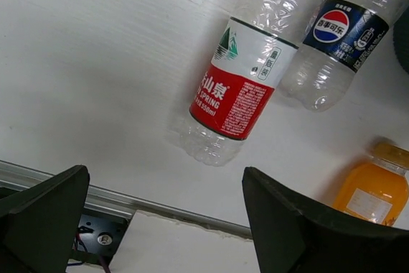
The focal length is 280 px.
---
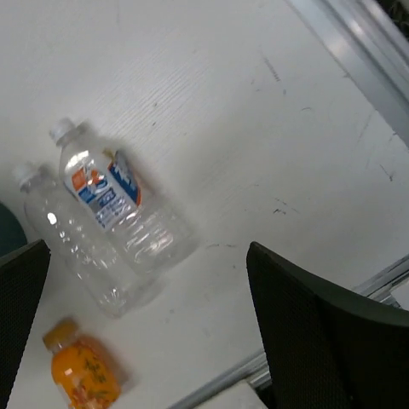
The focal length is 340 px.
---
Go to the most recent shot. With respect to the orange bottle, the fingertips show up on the right side of the frame.
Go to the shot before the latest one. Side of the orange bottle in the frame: right.
